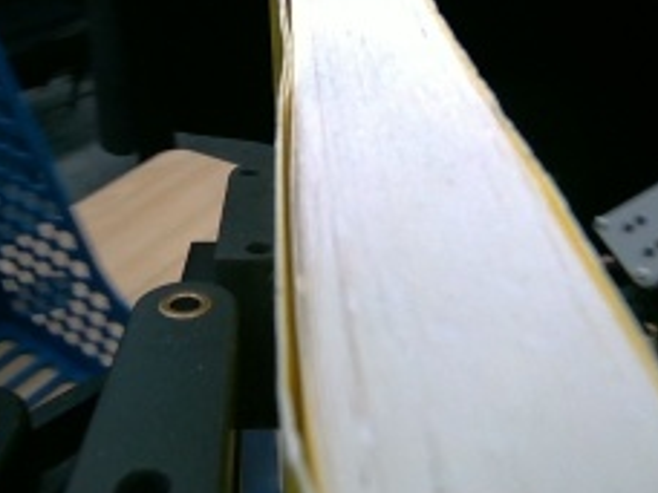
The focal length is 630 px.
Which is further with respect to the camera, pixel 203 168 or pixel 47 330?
pixel 203 168

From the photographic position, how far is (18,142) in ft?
1.061

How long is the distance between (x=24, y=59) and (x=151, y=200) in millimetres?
1522

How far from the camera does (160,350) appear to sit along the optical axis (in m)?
0.073

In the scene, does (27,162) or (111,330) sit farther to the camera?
(111,330)

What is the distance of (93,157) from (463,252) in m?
2.113

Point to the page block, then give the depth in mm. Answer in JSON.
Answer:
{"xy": [405, 312], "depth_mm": 68}

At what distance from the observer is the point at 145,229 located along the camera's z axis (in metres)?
0.564

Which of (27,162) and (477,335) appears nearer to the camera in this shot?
(477,335)

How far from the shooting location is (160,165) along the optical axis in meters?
0.659

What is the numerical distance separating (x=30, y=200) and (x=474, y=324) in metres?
0.339

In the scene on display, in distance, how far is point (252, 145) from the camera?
5.276 feet

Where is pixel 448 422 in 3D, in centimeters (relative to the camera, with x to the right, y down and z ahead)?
(1.1, 1.6, 6.0)

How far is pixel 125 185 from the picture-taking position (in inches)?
24.69

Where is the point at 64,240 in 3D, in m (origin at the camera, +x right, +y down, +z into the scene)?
(-0.152, -0.003, 0.352)

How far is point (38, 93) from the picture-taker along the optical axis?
2.439m

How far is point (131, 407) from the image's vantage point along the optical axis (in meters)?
0.065

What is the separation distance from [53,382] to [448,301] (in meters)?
0.403
